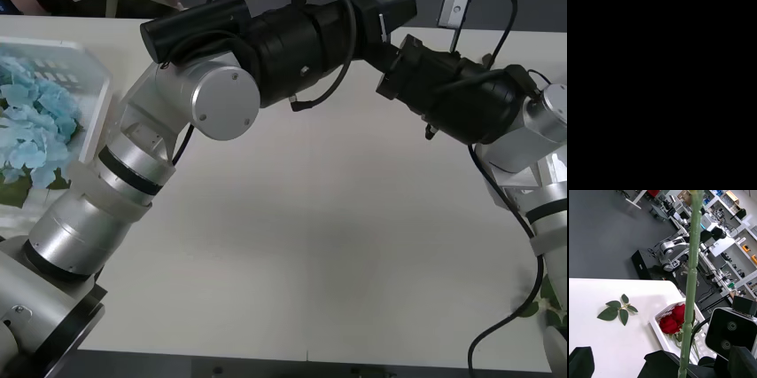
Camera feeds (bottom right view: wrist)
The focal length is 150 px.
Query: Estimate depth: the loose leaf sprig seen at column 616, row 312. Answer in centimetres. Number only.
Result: 51.5
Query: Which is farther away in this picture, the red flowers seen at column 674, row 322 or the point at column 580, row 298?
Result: red flowers seen at column 674, row 322
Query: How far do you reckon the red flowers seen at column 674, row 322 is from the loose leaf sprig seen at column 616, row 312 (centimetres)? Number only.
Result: 22.5
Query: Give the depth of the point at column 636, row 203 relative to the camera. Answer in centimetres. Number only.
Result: 443.2
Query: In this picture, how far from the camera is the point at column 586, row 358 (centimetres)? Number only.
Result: 9.7
